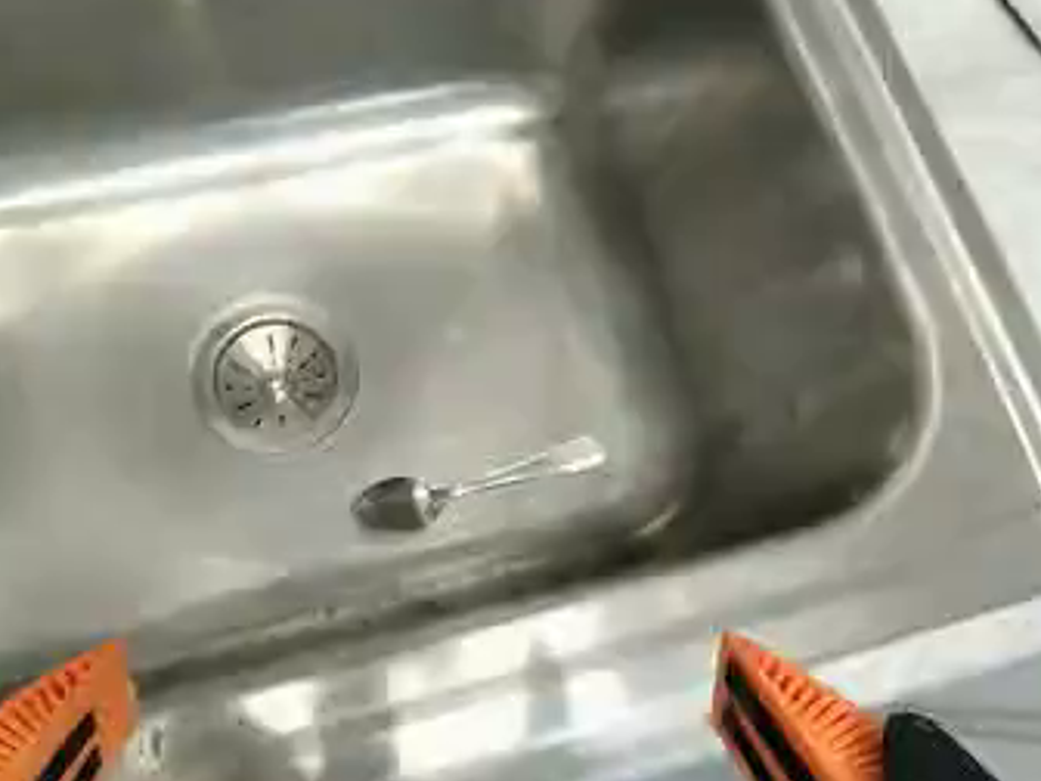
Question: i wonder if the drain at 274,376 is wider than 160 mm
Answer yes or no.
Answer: No.

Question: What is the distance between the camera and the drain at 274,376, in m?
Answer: Roughly 0.495 m.

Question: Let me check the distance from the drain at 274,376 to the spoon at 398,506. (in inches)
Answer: Roughly 4.8 in.

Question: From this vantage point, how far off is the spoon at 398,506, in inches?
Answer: Roughly 18.8 in.

